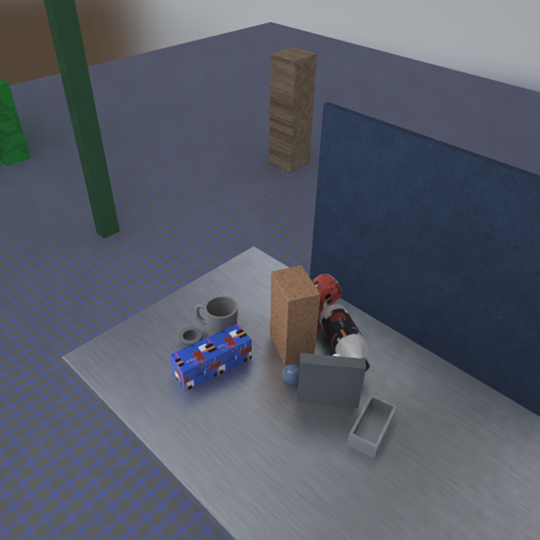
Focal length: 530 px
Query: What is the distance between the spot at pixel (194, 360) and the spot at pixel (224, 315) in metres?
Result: 0.169
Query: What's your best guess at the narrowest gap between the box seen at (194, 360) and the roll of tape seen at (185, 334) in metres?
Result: 0.035
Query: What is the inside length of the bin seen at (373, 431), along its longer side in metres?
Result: 0.093
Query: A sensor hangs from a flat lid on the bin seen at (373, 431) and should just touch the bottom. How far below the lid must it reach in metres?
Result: 0.029
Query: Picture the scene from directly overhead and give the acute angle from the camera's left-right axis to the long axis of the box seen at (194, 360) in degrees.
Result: 34
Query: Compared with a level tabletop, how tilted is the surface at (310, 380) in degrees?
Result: 90
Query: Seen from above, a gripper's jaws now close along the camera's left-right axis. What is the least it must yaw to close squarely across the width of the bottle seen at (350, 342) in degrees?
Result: 18
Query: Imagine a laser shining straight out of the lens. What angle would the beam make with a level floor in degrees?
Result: 38
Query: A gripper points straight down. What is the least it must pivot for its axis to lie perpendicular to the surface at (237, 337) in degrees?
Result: 0
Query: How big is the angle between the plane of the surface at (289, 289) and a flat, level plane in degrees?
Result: 1
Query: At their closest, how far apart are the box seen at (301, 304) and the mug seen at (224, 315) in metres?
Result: 0.070
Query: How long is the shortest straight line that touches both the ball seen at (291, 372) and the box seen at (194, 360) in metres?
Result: 0.082
